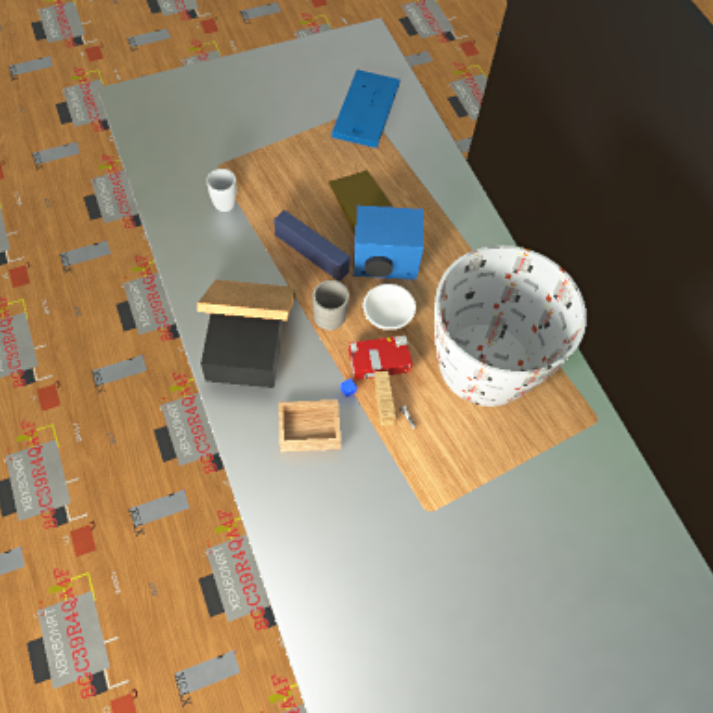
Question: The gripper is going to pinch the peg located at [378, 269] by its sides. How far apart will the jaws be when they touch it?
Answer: About 44 mm.

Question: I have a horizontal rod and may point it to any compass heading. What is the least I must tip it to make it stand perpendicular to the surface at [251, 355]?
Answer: About 90 degrees.

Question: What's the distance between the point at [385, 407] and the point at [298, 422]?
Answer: About 127 mm.

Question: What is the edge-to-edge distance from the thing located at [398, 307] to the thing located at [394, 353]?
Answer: About 15 mm.

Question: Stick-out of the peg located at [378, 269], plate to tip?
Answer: About 9 mm.

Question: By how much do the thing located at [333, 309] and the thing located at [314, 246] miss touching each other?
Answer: About 38 mm.

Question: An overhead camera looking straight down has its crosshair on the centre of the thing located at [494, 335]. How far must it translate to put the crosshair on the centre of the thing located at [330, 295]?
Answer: About 248 mm.

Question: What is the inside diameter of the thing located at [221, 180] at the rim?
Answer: About 42 mm.

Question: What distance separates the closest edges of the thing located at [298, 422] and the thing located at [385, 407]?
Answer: About 59 mm.

